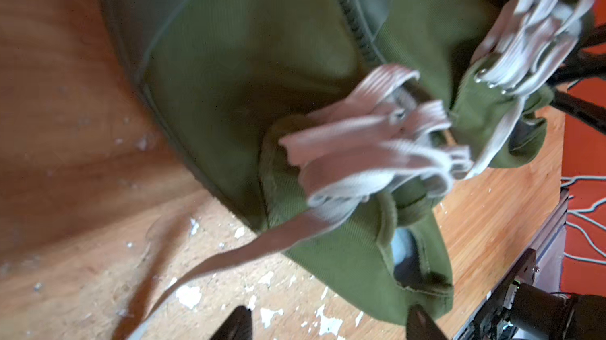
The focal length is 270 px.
> How far apart are the fingertips and the green shoe at pixel 423,3?
A: 6.4 inches
B: 3.5 inches
C: 1.9 inches
A
